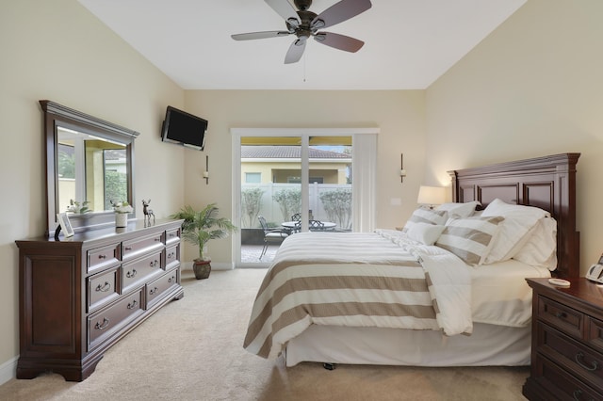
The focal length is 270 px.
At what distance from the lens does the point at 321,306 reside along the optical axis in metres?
1.91

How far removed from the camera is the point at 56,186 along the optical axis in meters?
2.22

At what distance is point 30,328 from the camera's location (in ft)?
6.38

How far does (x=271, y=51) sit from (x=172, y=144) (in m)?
2.11

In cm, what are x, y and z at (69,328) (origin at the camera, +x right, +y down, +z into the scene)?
(-164, 90, 193)

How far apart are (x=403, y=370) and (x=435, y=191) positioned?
2455 mm

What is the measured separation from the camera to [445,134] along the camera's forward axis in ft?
12.9

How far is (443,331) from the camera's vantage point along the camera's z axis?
179cm

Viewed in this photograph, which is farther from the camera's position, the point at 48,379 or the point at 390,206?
the point at 390,206

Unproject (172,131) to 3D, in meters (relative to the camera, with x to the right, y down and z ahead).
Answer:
(-1.85, -1.00, 3.94)

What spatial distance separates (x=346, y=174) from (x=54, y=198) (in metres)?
3.79

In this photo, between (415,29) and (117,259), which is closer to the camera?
(117,259)

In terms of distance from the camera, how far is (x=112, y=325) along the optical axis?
7.46 ft

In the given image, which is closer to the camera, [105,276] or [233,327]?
[105,276]

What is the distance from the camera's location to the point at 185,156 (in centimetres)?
465

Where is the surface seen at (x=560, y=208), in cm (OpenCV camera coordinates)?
(195, 6, 206)

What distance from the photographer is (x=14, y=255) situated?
1.95m

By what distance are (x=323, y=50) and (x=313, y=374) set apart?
3.36 metres

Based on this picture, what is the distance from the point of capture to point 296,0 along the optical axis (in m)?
2.39

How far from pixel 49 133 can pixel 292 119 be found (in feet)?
10.4

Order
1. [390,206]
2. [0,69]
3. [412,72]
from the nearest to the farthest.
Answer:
[0,69] → [412,72] → [390,206]

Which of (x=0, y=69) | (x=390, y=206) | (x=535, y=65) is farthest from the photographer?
(x=390, y=206)

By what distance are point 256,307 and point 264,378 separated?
1.59ft
